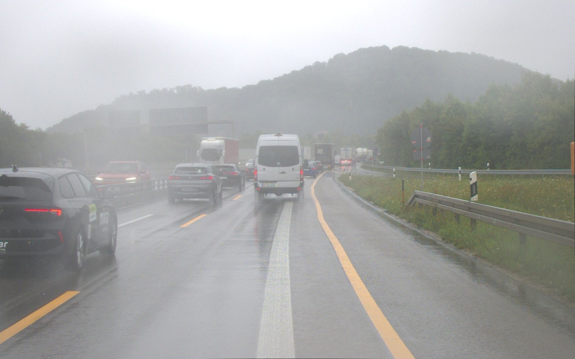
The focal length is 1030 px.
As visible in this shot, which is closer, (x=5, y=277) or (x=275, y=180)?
(x=5, y=277)

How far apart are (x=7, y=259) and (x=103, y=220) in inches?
50.1

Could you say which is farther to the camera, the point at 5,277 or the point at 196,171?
the point at 196,171

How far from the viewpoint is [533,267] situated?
14.5 meters

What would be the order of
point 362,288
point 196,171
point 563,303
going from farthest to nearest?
point 196,171, point 362,288, point 563,303

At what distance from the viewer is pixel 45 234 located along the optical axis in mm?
12890

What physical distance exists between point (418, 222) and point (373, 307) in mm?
15792

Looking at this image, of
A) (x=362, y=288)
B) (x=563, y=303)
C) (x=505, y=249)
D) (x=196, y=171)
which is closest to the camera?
(x=563, y=303)

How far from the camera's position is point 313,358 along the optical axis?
26.3 ft

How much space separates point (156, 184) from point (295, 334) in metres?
30.7

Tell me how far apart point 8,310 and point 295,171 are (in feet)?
88.2

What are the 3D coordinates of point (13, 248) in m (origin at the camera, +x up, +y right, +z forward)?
(-0.89, -3.37, 12.73)

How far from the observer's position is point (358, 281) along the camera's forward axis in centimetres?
1322

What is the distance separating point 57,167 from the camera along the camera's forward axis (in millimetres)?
12983

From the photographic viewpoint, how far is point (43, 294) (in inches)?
495

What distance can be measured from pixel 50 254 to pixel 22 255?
0.35m

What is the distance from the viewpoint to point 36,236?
12827 millimetres

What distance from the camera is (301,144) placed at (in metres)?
39.4

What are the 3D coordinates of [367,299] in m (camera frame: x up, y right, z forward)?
(-1.36, 0.90, 11.38)

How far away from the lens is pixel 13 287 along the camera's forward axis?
12734 mm

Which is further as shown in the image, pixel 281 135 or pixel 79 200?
pixel 281 135

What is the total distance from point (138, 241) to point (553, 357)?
6.32m

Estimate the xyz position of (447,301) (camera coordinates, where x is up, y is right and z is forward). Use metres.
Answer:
(-1.37, 1.78, 11.26)
